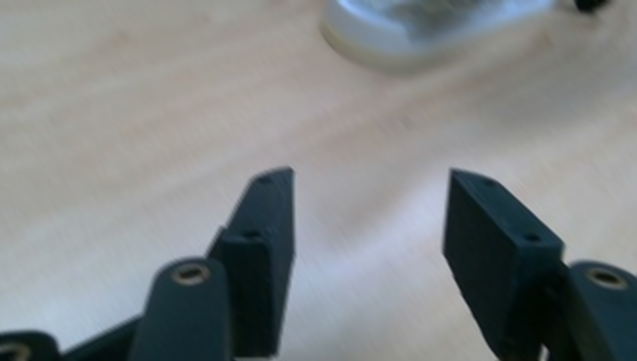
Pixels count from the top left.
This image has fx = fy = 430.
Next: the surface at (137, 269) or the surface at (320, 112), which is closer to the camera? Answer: surface at (137, 269)
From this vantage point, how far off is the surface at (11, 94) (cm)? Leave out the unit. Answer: 18.1
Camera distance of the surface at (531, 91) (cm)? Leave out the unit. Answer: 22.5
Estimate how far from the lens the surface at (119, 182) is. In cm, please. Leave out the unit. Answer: 16.1
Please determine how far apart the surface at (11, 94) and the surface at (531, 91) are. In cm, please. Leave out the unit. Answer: 24.7
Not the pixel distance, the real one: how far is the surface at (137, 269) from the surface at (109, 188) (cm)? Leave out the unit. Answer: 3.6
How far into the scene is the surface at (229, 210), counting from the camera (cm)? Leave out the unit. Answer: 15.9
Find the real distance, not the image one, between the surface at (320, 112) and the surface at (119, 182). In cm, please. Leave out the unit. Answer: 8.9
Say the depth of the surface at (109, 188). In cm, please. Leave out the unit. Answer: 15.9
